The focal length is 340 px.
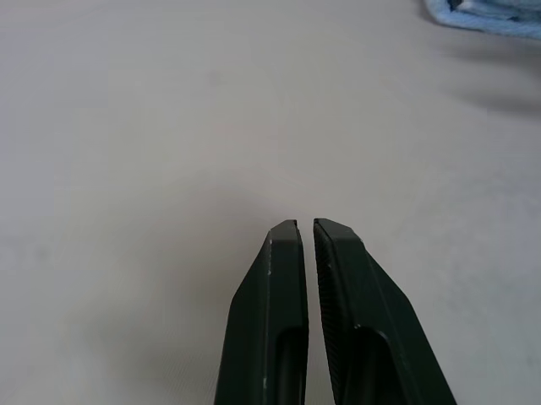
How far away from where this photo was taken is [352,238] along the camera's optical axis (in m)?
0.077

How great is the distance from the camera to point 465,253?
0.139m

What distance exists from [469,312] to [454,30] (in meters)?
0.272

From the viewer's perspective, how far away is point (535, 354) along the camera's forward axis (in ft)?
0.367

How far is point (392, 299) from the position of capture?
64mm

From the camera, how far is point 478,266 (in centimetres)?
13.5

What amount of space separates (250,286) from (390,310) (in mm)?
27

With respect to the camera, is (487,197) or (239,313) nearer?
(239,313)

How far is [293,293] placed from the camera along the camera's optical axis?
6.4 centimetres

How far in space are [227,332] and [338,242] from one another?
0.102 ft

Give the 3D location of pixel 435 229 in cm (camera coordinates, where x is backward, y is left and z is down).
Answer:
(-14.4, -7.2, 1.1)

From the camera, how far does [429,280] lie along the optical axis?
12.9cm

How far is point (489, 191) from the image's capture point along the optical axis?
0.533 ft

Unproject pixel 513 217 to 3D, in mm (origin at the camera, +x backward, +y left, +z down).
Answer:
(-154, -114, 6)

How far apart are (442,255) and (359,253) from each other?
0.083 metres

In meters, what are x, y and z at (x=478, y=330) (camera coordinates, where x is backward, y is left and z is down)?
(-0.117, -0.074, 0.045)

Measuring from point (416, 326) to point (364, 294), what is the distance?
11 mm

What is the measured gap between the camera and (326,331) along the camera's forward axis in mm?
77
